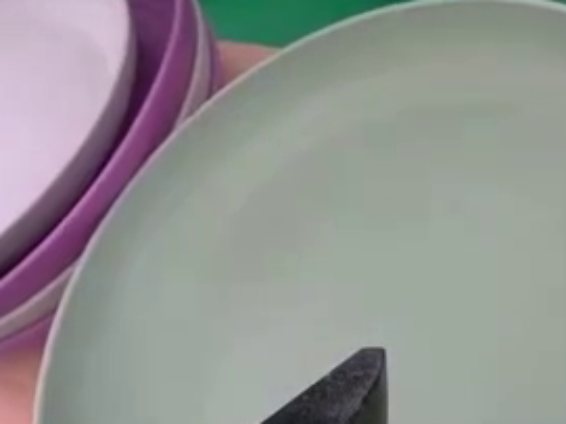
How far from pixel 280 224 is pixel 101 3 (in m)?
0.141

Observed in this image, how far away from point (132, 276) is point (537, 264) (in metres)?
0.128

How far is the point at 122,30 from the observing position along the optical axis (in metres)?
0.298

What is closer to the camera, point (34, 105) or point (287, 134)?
point (287, 134)

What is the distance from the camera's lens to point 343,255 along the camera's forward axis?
0.231 metres

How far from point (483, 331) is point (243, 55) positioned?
0.187m

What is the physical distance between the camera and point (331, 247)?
234mm

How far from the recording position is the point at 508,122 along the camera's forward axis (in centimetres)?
20.6

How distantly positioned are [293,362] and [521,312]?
0.076 m

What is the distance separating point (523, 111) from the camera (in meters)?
0.202

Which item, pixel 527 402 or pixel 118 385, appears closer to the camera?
pixel 527 402

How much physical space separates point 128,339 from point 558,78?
0.504 ft

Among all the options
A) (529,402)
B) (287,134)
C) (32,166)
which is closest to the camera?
(529,402)

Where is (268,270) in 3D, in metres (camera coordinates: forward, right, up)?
(0.239, -0.004, -0.020)

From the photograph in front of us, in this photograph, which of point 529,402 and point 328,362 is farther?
point 328,362

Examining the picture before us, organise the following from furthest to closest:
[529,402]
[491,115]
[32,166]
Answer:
[32,166], [491,115], [529,402]

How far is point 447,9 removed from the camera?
209mm

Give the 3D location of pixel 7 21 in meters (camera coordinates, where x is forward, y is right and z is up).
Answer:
(0.352, -0.122, 0.086)

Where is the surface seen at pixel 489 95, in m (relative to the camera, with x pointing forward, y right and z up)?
(0.210, 0.065, 0.038)

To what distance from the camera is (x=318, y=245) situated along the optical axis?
0.236 meters

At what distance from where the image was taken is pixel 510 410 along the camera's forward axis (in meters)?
0.178

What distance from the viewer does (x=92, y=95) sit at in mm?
320

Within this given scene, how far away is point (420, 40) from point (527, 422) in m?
0.124
